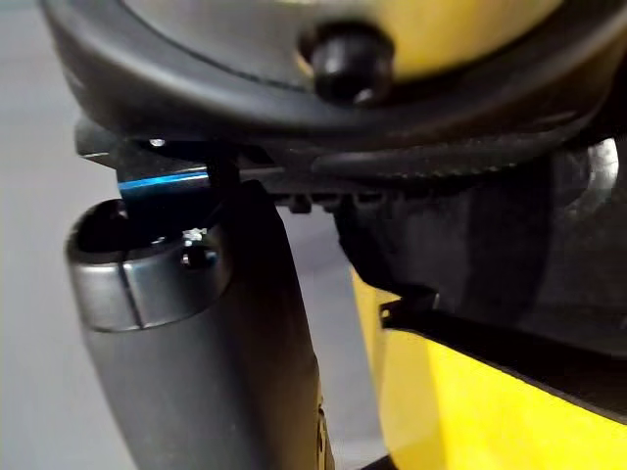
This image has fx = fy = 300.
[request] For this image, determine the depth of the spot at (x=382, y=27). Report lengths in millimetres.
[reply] 42
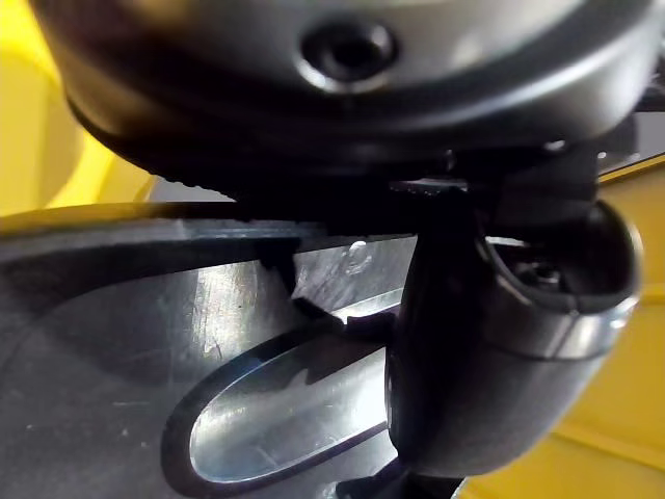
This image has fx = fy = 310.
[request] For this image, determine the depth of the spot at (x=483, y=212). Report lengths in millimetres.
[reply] 53
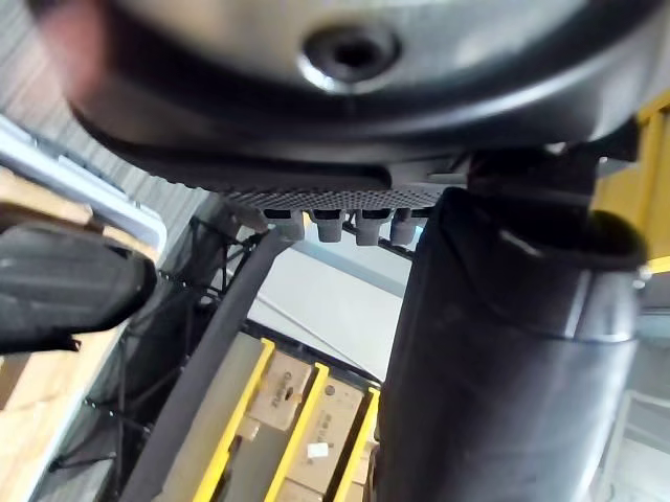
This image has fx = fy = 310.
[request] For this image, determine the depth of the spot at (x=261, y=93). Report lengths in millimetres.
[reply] 44
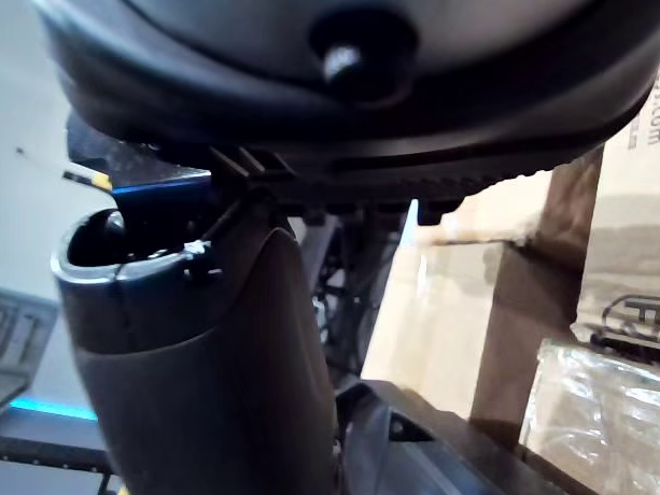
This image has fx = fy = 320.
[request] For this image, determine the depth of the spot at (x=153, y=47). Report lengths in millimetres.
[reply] 46
